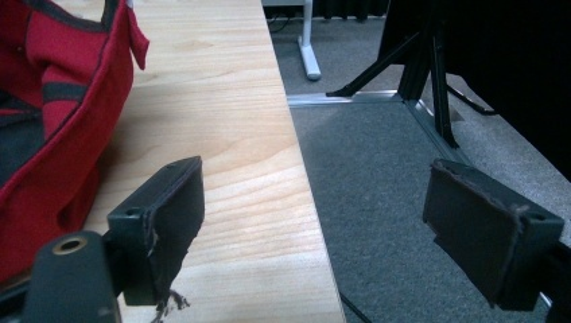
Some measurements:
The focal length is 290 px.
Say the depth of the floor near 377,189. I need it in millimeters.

968

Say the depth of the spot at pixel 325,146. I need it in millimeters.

1121

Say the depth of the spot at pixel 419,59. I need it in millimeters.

1201

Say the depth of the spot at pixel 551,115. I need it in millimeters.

832

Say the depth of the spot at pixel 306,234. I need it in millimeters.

142

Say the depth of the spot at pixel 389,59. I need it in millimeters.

1230

